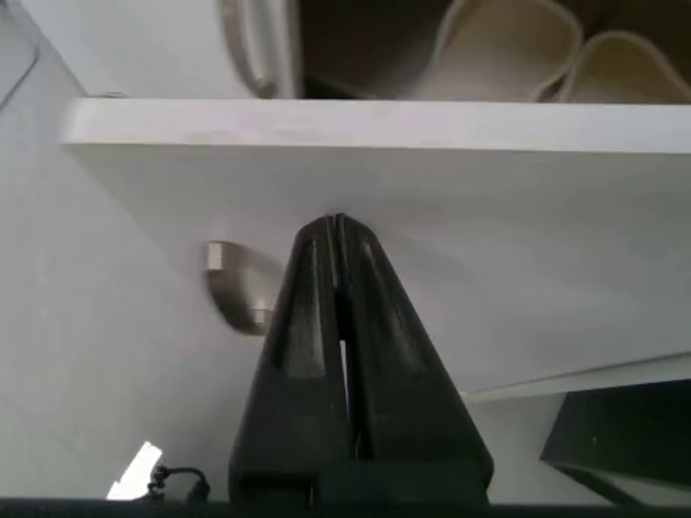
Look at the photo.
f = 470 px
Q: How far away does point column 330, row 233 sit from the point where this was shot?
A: 11.9 cm
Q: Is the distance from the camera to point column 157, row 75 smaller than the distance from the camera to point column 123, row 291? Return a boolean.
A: true
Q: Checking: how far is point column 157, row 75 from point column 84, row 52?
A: 8.9 cm
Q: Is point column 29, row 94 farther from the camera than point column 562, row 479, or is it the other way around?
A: point column 29, row 94
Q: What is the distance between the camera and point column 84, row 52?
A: 37.2 cm
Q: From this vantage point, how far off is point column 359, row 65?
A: 36.6 cm
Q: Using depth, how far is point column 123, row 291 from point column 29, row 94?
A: 57.1 cm
